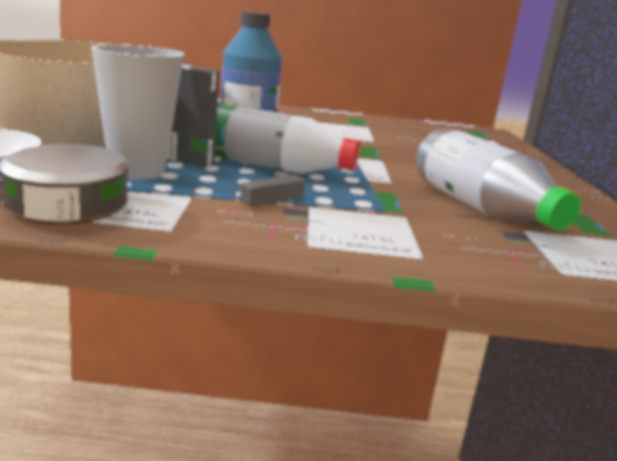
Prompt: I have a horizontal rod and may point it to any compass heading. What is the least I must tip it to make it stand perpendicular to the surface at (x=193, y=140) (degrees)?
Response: 0 deg

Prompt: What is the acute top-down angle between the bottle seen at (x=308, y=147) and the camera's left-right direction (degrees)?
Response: 18 deg

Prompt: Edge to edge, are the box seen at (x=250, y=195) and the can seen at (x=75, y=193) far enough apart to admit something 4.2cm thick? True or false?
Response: true

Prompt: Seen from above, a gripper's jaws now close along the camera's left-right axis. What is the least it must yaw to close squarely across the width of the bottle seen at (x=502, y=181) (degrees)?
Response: 28 deg

